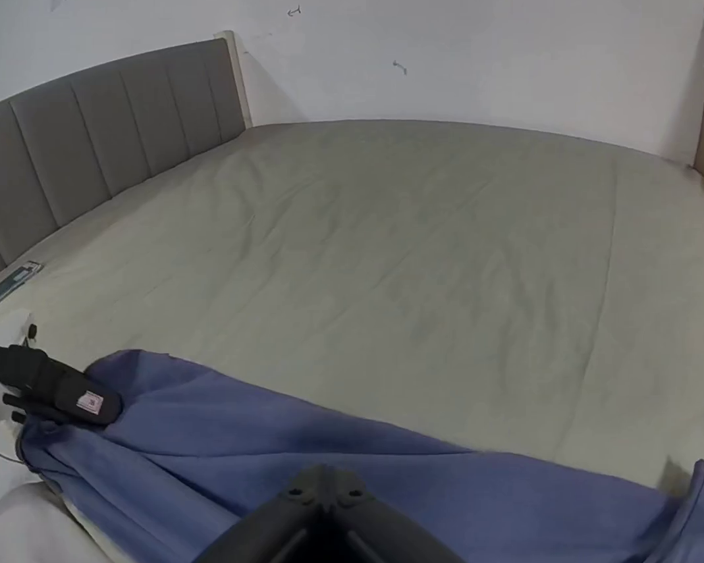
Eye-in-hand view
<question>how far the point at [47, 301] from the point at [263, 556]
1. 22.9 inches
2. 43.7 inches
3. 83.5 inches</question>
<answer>1</answer>
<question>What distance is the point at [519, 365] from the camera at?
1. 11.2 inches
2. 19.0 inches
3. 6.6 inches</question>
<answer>1</answer>
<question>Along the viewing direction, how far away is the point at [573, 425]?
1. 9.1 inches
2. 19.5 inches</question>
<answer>1</answer>
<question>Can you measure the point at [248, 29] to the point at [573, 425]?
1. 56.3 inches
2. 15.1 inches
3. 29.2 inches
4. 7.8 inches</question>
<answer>1</answer>
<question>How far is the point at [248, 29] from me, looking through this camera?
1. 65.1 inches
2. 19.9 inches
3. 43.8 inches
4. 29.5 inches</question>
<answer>3</answer>
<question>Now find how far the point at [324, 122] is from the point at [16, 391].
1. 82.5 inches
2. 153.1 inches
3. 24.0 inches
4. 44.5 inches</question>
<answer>4</answer>
